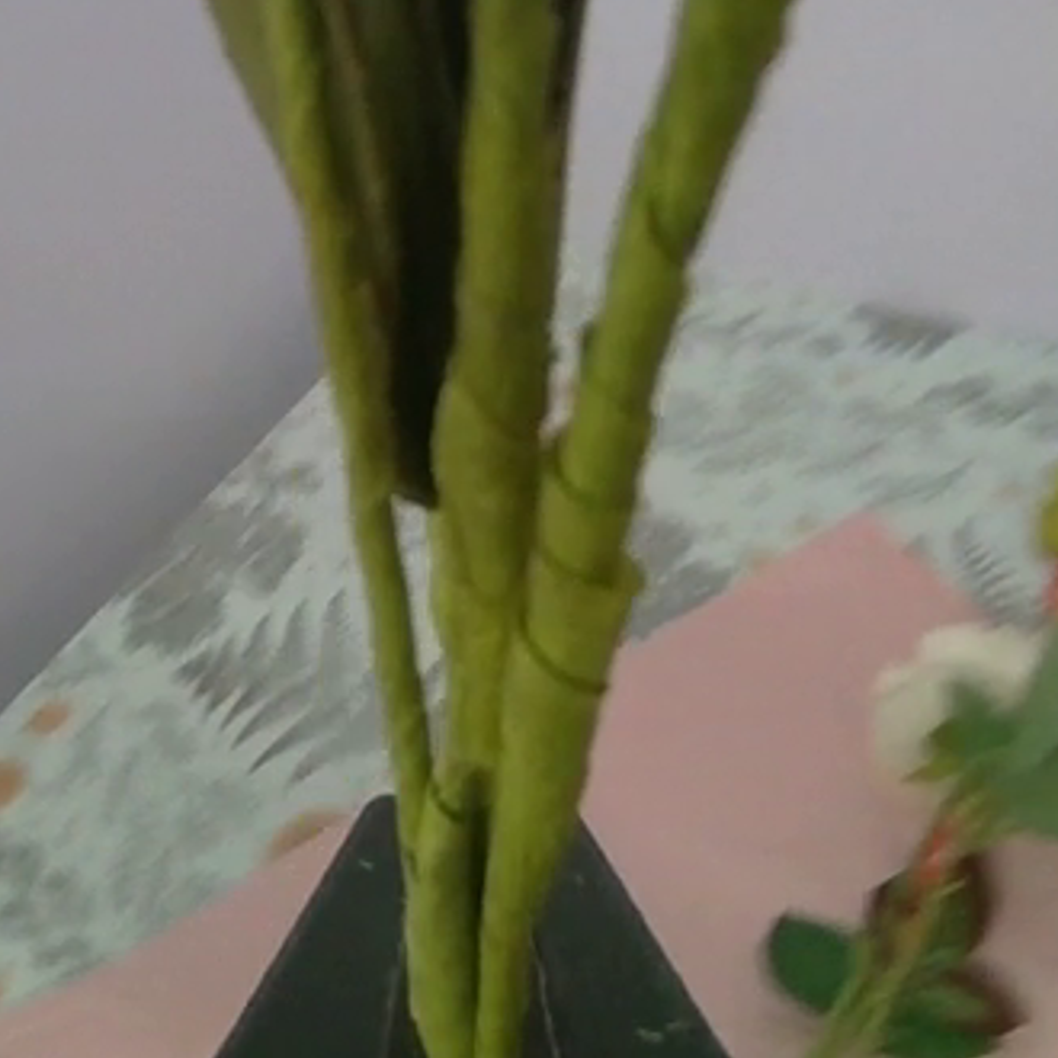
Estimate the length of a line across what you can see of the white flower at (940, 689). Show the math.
Real size ≈ 6.4 cm
Endpoints: (872, 739), (1020, 632)
Size in pixels = √((1020 − 872)² + (739 − 632)²) = 183 px
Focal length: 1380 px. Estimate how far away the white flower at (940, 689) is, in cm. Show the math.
Distance from the camera = focal length × real size / size in pixels = 1380 × 6.4 / 183 = 48.3 cm
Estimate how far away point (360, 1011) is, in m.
0.063
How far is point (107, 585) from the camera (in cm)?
75.4
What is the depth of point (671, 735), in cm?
55.0
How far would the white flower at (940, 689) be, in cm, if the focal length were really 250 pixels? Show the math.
Distance from the camera = focal length × real size / size in pixels = 250 × 6.4 / 183 = 8.7 cm
